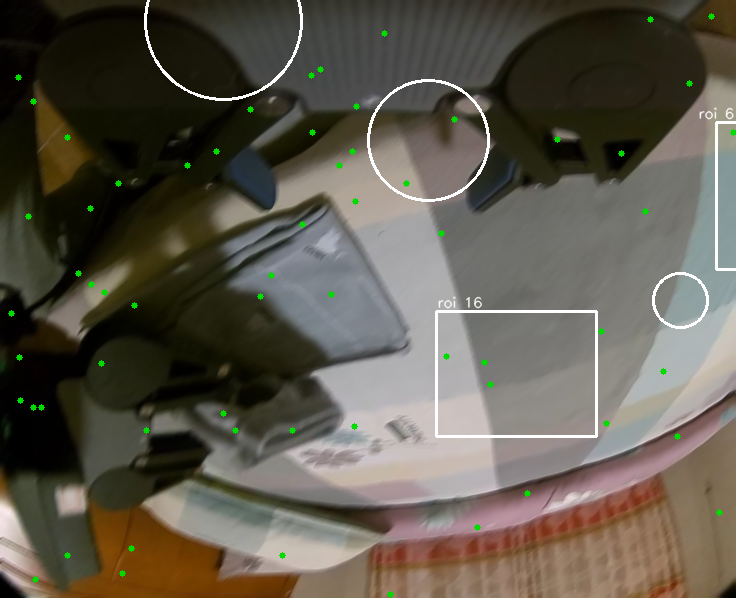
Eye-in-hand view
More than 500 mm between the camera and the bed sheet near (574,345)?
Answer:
no
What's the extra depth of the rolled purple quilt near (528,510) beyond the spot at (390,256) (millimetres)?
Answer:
515
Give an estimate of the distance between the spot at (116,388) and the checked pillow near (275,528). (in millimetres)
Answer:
844
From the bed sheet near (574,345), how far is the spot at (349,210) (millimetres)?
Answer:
263
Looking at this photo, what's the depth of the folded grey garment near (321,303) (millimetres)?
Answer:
247
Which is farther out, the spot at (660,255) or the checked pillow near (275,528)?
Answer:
checked pillow near (275,528)
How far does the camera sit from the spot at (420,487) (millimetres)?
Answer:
684
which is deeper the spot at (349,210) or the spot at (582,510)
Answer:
spot at (582,510)
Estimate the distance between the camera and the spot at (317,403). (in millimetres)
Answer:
249
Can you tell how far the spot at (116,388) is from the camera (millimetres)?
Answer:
119
